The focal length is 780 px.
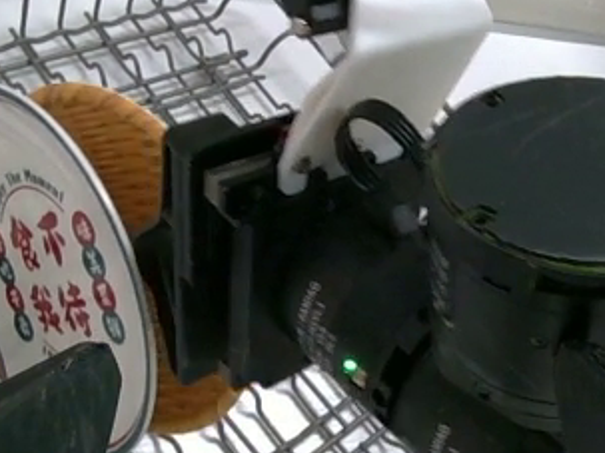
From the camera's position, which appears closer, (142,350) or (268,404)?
(142,350)

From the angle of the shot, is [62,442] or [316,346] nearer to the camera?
[62,442]

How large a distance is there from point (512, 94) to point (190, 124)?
10.5cm

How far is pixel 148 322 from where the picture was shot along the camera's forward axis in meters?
0.317

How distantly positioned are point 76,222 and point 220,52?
32.7 cm

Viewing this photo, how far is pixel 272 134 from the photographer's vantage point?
0.232 m

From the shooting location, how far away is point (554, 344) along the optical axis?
5.77 inches

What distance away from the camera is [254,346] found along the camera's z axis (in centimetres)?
25.3

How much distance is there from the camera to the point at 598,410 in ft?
0.386

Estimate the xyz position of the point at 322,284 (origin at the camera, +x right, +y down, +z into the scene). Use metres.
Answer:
(0.006, 0.017, 0.229)

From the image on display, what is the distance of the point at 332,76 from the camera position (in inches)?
8.30

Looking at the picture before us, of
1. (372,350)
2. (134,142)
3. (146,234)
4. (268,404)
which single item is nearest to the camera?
(372,350)

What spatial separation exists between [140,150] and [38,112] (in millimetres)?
41

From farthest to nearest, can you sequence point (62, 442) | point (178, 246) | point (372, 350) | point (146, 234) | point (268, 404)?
1. point (268, 404)
2. point (146, 234)
3. point (178, 246)
4. point (372, 350)
5. point (62, 442)

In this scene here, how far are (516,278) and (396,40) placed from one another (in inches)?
3.37

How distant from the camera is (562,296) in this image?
13.6cm

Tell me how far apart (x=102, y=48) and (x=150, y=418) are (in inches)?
13.23

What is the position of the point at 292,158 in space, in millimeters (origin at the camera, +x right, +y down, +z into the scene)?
(-3, -19, 222)

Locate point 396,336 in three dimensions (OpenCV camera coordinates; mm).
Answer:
(25, 30, 209)

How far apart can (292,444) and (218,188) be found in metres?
0.267

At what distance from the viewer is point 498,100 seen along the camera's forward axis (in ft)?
0.535

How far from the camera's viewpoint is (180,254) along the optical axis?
0.247m

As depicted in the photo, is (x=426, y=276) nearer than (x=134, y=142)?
Yes
